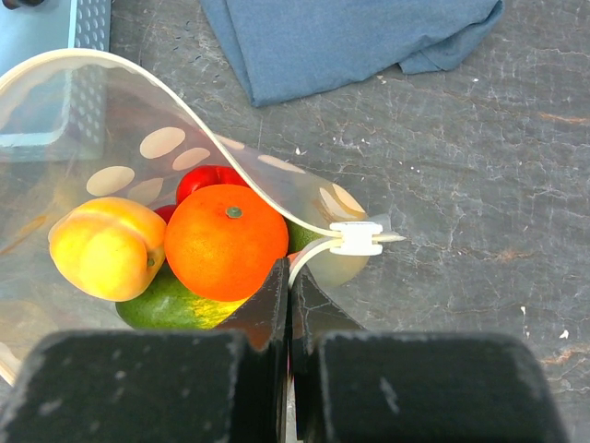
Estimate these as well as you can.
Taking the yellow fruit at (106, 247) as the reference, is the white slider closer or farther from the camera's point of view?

closer

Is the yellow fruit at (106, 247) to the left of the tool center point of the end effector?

Yes.

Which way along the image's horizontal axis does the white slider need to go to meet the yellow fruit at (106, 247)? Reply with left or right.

left

